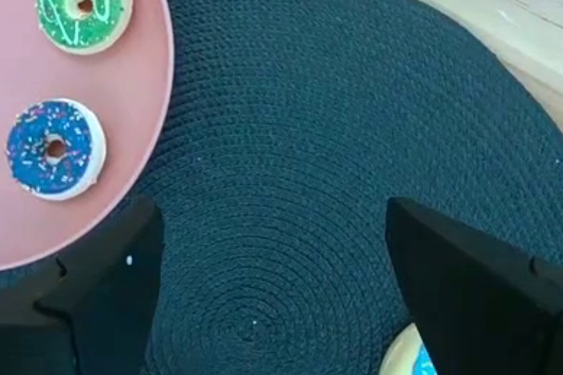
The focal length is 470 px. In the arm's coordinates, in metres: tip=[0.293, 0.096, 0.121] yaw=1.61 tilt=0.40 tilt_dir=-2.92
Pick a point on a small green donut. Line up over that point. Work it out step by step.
Small green donut: pixel (84, 5)
Spot straight below the gripper: (270, 179)
Offset right in the image ≈ -0.091 m
Offset up in the image ≈ 0.086 m
Image right, in the arm's axes = (cos(yaw), sin(yaw)) = (cos(1.61), sin(1.61)) = (-0.039, 0.999)
Image up, in the arm's axes = (-sin(yaw), cos(yaw)) = (-0.999, -0.039)
Move = offset right × image right + offset up × image up = -0.091 × (-0.039, 0.999) + 0.086 × (-0.999, -0.039) = (-0.082, -0.094) m
New position = tip + move = (0.293, 0.096) + (-0.082, -0.094) = (0.211, 0.002) m
Distance to move = √((-0.082)² + (-0.094)²) = 0.125 m
Already lined up (within 0.02 m)? 0.125 ≥ 0.02, so no
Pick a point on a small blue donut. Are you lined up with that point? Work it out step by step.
Small blue donut: pixel (57, 149)
Spot straight below the gripper: (270, 179)
Offset right in the image ≈ -0.105 m
Offset up in the image ≈ 0.015 m
Image right, in the arm's axes = (cos(yaw), sin(yaw)) = (cos(1.61), sin(1.61)) = (-0.039, 0.999)
Image up, in the arm's axes = (-sin(yaw), cos(yaw)) = (-0.999, -0.039)
Move = offset right × image right + offset up × image up = -0.105 × (-0.039, 0.999) + 0.015 × (-0.999, -0.039) = (-0.011, -0.105) m
New position = tip + move = (0.293, 0.096) + (-0.011, -0.105) = (0.282, -0.009) m
Distance to move = √((-0.011)² + (-0.105)²) = 0.106 m
Lined up (within 0.02 m)? 0.106 ≥ 0.02, so no
